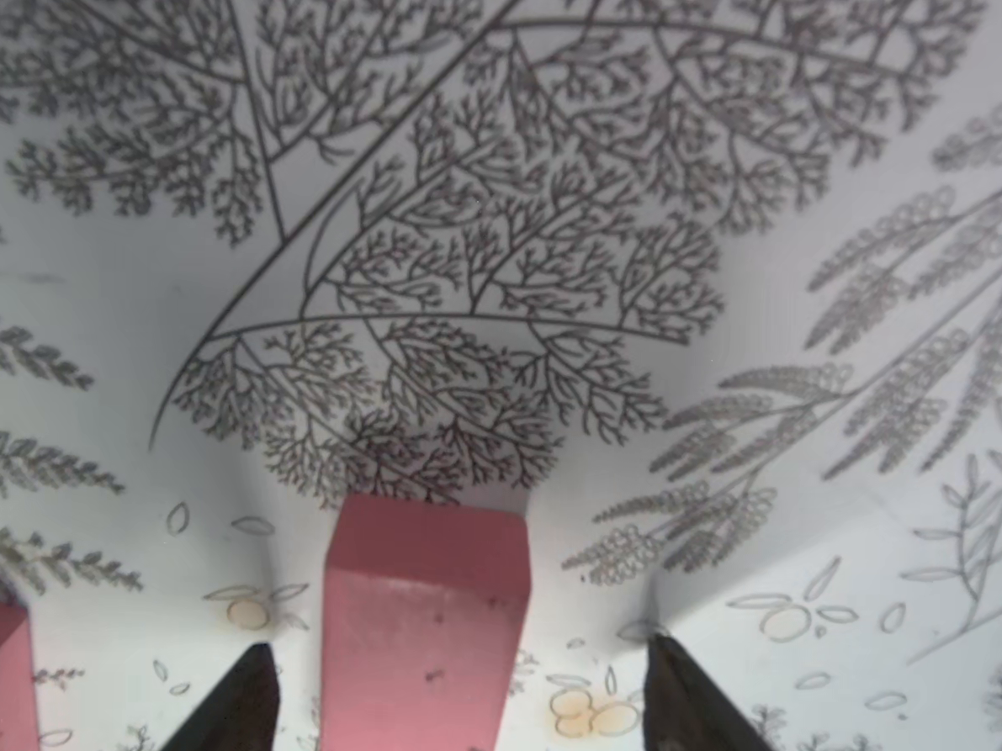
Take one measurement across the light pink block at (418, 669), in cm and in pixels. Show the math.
Actual size ≈ 2.8 cm
Edge pixels: (321, 659), (510, 680)
Size in the image = √((510 − 321)² + (680 − 659)²) = 190 px
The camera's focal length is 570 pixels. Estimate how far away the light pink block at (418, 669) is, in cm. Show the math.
Distance = focal length × actual size ÷ size in the image = 570 × 2.8 ÷ 190 = 8.4 cm
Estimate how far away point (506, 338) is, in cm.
7.9
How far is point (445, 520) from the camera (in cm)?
8.8
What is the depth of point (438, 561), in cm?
8.2
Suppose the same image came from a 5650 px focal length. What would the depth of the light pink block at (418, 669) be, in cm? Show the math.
Distance = focal length × actual size ÷ size in the image = 5650 × 2.8 ÷ 190 = 83.3 cm
